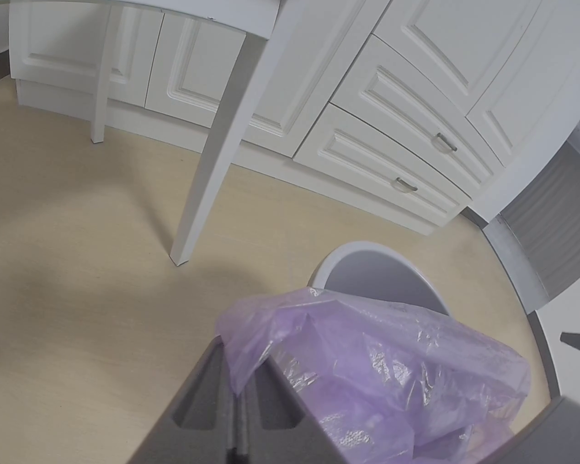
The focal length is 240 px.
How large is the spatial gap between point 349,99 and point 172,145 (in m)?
0.461

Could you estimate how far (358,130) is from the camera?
58.5cm

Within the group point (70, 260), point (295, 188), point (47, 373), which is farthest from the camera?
point (295, 188)

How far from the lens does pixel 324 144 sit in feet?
1.999

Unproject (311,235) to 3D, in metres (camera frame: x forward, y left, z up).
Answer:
(0.614, -0.054, -0.008)

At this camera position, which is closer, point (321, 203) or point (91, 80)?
point (91, 80)

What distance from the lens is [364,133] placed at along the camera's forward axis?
1.951 feet

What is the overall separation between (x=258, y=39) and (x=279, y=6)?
0.031 m

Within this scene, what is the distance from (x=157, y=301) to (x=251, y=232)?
24.7 cm

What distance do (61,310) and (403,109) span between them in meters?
0.805

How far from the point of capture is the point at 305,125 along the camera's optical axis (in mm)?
558

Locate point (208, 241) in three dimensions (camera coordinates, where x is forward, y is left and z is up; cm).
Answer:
(43.4, 15.5, -1.8)

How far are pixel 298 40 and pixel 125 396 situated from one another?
0.666 m

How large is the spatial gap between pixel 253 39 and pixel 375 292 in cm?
28.7

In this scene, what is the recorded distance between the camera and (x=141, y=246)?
348 mm

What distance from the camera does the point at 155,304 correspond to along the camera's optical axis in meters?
0.310

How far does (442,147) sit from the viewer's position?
2.167 ft

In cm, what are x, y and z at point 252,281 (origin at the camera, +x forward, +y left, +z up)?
(43.4, 6.9, -9.2)

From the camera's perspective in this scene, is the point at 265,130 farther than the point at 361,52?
Yes

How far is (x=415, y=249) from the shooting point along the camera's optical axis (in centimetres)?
90.3

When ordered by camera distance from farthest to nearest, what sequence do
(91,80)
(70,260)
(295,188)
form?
(295,188) → (91,80) → (70,260)

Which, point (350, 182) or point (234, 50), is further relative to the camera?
point (350, 182)

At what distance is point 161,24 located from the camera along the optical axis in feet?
1.033
